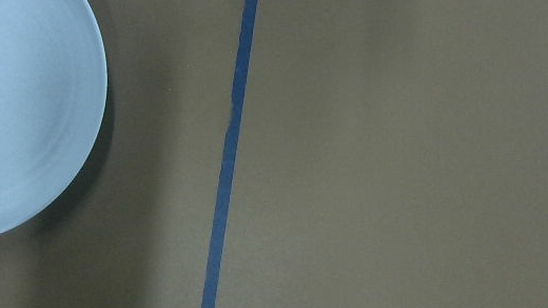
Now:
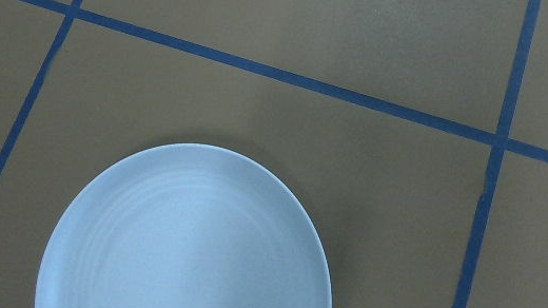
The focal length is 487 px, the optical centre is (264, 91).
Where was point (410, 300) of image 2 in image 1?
[198, 38]
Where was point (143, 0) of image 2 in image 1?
out of view
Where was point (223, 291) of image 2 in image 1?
[3, 69]
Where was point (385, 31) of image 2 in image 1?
out of view
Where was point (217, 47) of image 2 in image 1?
out of view
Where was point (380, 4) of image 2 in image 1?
out of view
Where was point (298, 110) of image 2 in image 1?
out of view
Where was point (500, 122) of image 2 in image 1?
out of view
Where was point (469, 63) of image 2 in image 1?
out of view
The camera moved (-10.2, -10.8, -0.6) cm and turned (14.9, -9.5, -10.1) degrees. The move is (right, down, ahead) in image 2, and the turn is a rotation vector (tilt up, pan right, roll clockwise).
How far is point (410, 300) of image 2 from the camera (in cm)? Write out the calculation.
In image 1: (198, 38)
Lens distortion: small
Corrected for the turn = (198, 38) rotated by (-14.9, 9.5, 10.1) degrees = (278, 161)
Shift in y = 161 − 300 = -139 px
Pixels from centre = 161 − 91 = 70 px
Depth = (focal length × move down − pixels from centre × move ahead) / shift = (487 × (-10.8) − 70 × (-0.6)) / (-139) = (-5259.6 − (-42)) / (-139) = -5217.6 / (-139) = 37.5 cm
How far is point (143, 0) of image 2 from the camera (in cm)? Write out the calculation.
In image 1: out of view, so can't triangulate
Depth ≈ 46.4 cm
